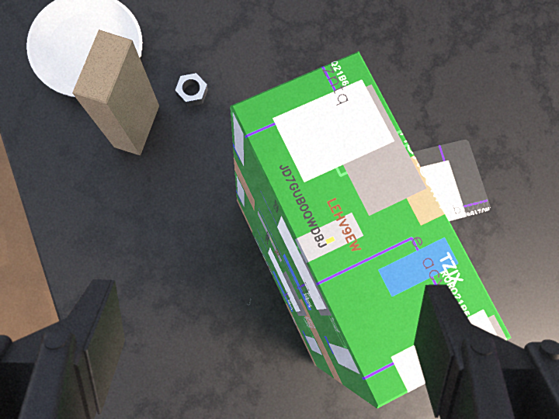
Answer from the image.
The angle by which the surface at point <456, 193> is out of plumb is 90 degrees.
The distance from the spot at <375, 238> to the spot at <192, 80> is 23.3 cm.
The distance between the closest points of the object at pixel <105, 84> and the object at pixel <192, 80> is 1.4 cm.
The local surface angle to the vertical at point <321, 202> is 90 degrees.
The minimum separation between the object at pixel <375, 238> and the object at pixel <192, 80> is 7.4 cm.
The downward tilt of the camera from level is 79 degrees.
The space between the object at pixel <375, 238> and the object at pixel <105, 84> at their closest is 7.4 cm.
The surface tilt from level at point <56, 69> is 1 degree.
